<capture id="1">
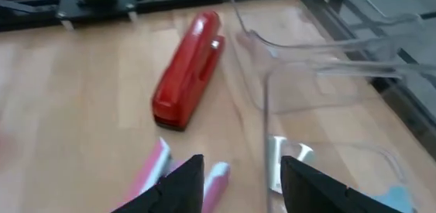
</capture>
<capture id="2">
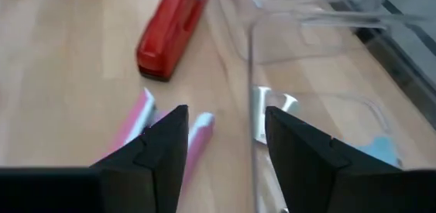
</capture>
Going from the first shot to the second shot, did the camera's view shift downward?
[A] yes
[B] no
A

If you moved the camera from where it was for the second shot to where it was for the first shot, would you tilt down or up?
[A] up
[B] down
A

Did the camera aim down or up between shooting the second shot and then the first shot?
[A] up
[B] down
A

